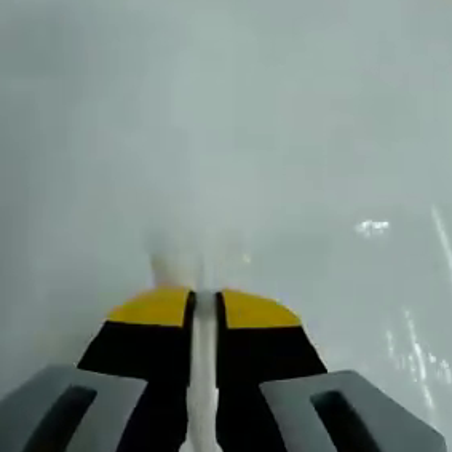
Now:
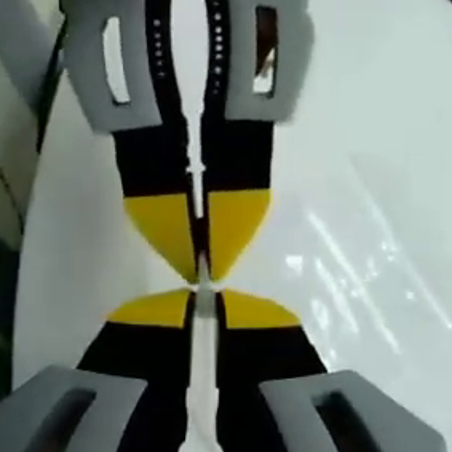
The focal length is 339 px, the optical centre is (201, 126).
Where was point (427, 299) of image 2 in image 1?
[350, 229]
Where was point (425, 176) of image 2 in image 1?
[346, 90]
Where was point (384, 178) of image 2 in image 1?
[284, 90]
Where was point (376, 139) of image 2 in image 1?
[276, 52]
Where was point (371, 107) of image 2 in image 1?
[275, 23]
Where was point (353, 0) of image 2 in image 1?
out of view
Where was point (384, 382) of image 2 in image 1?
hidden
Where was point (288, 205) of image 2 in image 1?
[145, 119]
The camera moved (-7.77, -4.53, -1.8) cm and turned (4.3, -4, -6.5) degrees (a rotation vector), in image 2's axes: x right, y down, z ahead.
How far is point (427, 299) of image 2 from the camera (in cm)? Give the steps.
In image 1: (350, 229)
Lens distortion: too large to triangulate
Depth ≈ 19.0 cm
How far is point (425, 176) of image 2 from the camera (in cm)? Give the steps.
In image 1: (346, 90)
Lens distortion: too large to triangulate
Depth ≈ 27.8 cm
